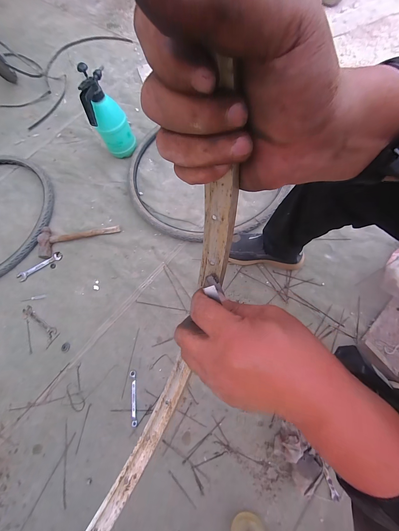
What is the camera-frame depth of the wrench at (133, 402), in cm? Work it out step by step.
Edges: (132, 370), (134, 428)
Actual size across the line of sight ≈ 16.4 cm
Apparent size = √((134 - 132)² + (428 - 370)²) = 58 px
Focal length ≈ 220 px
Distance = focal length · actual size / apparent size = 220 · 16.4 / 58 = 62.2 cm
